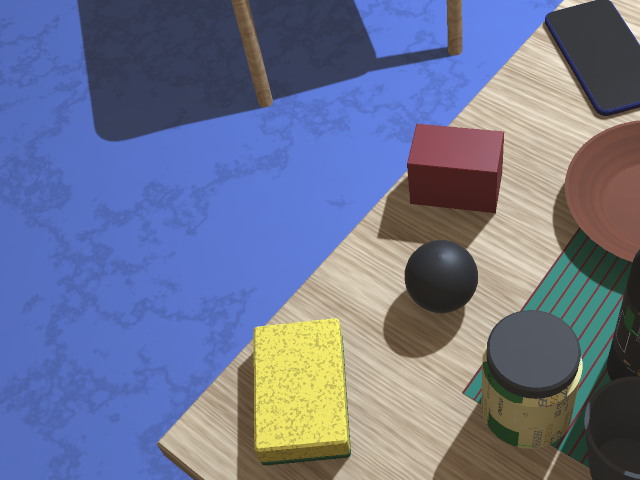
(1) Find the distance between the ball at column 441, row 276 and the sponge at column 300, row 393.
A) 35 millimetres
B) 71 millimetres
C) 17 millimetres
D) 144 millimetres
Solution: D
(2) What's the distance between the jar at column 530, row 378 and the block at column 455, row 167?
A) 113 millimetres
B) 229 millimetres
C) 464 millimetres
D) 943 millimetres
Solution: B
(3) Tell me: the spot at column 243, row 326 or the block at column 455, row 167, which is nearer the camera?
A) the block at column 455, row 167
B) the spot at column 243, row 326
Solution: A
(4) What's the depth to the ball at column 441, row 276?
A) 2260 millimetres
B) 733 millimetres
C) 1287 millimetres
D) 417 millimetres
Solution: B
